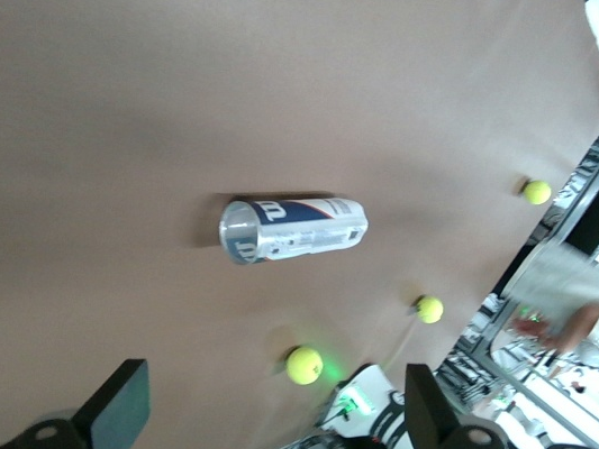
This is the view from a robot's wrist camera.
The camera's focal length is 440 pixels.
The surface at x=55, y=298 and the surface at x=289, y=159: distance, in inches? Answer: About 12.0 inches.
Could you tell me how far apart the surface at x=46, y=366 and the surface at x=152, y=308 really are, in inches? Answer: The distance is about 4.9 inches.
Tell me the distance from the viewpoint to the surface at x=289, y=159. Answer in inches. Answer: Its depth is about 21.9 inches.
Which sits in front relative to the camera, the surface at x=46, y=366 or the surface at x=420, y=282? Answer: Looks like the surface at x=46, y=366.
